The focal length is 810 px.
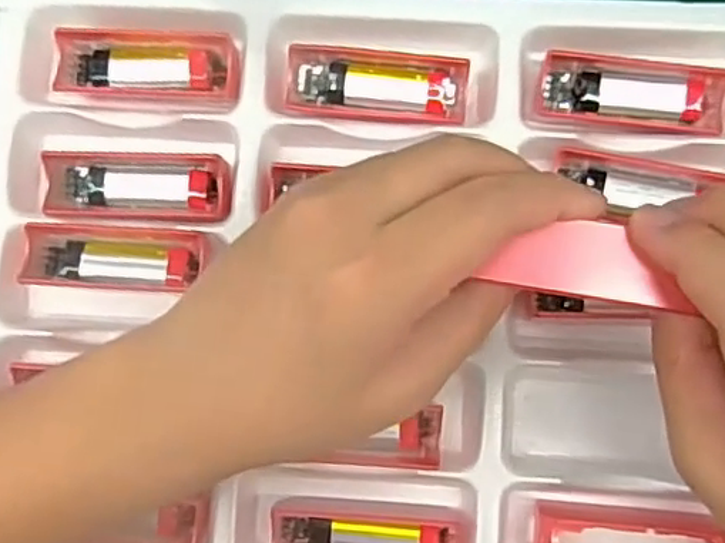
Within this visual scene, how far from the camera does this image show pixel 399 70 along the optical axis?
0.361 metres

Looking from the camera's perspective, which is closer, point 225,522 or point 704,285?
point 704,285

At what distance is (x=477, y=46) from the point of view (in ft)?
1.199

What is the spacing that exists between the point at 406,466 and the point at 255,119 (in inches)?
6.45

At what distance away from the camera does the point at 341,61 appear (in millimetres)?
360

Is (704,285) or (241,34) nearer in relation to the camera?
(704,285)

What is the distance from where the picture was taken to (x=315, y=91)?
0.364 metres

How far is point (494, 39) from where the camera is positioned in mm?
361

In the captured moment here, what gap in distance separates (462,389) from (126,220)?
0.543 ft

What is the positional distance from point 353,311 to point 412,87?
17.2 centimetres

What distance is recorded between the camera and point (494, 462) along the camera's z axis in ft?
1.108

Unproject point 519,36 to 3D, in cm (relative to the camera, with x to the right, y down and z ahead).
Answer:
(6.8, -10.2, 35.6)

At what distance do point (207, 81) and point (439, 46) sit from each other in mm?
105

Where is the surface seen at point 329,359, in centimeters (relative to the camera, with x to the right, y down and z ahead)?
(-0.9, 2.5, 22.7)

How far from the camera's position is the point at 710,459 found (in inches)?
9.46

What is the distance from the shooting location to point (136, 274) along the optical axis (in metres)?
0.354

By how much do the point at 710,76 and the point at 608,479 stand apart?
0.178 meters

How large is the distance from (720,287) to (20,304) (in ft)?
0.954

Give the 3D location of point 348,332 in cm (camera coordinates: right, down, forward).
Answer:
(-0.4, 1.7, 22.2)

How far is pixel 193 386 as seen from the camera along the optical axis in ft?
0.783
